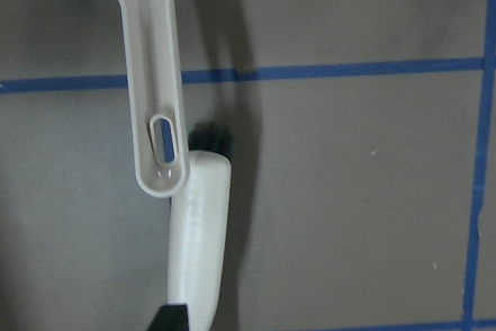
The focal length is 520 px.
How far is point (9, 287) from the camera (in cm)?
42.9
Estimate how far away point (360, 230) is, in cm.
43.1
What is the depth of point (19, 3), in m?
0.361
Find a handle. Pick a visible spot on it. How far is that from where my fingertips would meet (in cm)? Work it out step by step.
Where the fingertips would meet: at (346, 314), depth: about 16.0 cm
Handle: at (146, 0), depth: about 30.0 cm
Forward = object depth - fingertip depth = 30.0 - 16.0 = 14.0 cm
Right of the fingertips: about -10.4 cm
Down from the fingertips: about -13.0 cm
Total distance = sqrt(forward^2 + right^2 + down^2) = sqrt(14.0^2 + (-10.4)^2 + (-13.0)^2) = 21.8 cm
